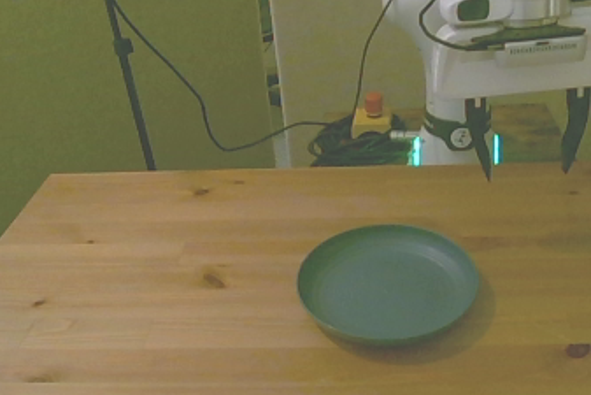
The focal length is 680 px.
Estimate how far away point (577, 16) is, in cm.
67.2
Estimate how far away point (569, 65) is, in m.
0.693
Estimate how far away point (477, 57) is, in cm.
69.3
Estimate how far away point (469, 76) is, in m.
0.699
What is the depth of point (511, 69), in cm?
69.5
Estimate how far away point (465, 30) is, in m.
0.671
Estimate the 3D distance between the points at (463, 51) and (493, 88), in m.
0.050
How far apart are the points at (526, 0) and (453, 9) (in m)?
0.069
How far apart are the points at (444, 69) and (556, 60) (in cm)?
11.4
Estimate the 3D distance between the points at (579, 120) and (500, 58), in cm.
11.3
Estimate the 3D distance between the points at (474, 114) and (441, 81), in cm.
5.5
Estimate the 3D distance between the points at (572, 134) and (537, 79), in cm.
7.7
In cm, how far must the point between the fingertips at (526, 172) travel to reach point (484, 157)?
5.7
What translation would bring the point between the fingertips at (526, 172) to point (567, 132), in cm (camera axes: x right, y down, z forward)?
3.5, -4.1, -3.3
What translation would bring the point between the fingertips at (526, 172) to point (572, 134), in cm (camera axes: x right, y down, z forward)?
4.1, -3.9, -3.2
